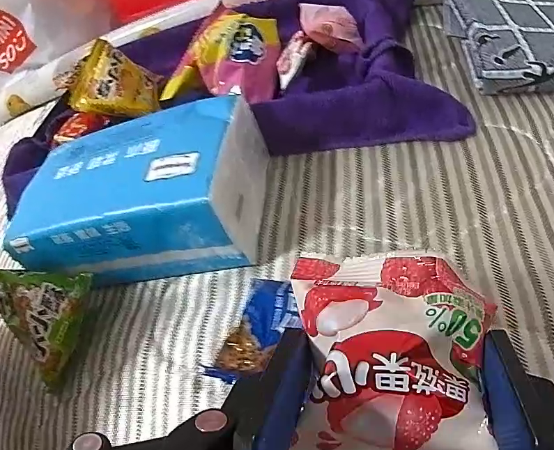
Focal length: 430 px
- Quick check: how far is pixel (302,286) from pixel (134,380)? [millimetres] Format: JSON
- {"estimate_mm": 130}
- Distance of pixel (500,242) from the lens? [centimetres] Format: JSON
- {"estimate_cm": 18.5}
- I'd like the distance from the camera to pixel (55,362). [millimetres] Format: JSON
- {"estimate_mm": 211}
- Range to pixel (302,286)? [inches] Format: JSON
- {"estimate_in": 4.8}
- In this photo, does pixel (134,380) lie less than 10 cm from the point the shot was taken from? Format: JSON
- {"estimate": false}
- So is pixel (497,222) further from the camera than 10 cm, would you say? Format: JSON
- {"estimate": true}
